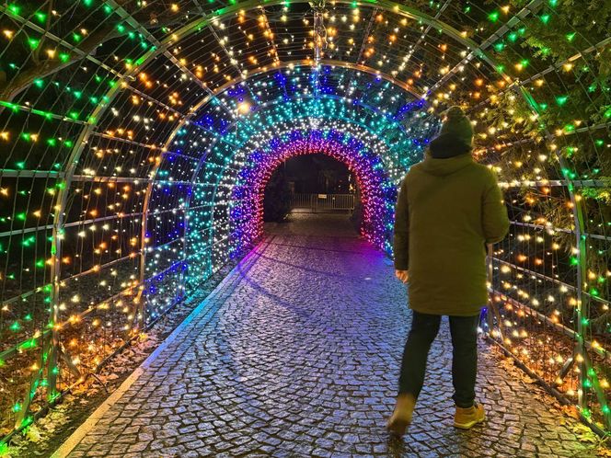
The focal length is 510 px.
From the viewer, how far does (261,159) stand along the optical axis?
58.5ft

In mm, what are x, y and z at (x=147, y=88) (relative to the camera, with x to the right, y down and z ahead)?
(-1848, -1644, 5996)

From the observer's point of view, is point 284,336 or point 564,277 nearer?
point 284,336

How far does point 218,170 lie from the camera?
1186cm

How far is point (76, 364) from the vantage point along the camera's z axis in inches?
197

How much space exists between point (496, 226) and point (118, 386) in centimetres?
357

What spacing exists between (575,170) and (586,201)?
737mm

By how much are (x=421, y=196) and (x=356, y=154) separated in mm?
14972

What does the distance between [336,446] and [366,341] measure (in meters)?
2.68

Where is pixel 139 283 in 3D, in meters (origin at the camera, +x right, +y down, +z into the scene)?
(-2.05, 0.68, 6.32)

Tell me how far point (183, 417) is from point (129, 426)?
0.41 metres

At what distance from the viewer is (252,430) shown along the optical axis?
3801 millimetres

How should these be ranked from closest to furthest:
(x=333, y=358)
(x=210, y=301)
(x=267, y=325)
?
1. (x=333, y=358)
2. (x=267, y=325)
3. (x=210, y=301)

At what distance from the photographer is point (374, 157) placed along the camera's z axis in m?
15.5

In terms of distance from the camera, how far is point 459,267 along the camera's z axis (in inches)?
137

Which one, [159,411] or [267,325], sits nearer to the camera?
[159,411]

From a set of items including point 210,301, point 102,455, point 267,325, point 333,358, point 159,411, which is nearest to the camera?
point 102,455

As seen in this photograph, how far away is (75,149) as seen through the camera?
443 centimetres

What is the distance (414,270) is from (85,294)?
7.88 m

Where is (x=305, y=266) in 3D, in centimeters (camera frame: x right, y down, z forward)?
(-1, 90, 1239)

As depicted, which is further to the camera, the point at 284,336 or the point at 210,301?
the point at 210,301

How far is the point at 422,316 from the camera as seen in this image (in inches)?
142

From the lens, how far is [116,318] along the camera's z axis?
748 cm
